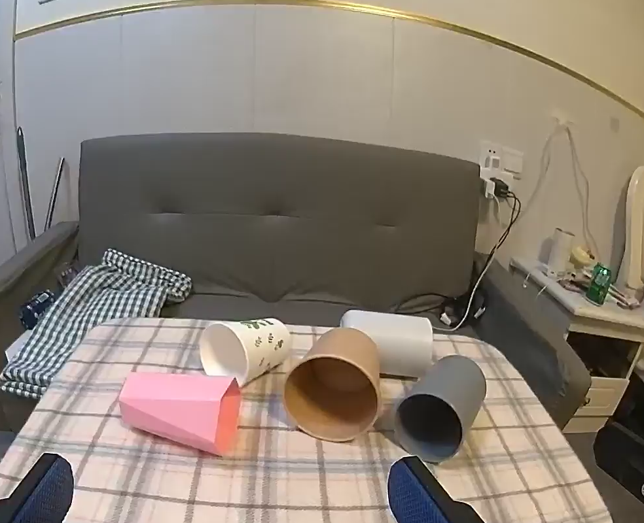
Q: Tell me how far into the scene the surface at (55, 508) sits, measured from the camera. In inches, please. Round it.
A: 3 inches
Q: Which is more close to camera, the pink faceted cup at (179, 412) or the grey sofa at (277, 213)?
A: the pink faceted cup
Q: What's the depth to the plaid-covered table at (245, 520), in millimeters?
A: 244 millimeters
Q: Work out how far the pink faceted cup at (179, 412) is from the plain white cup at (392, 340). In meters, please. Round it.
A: 0.24 meters
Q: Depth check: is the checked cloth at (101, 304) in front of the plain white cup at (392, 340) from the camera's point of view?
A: no
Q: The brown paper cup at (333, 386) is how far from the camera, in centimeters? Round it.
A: 40 centimeters
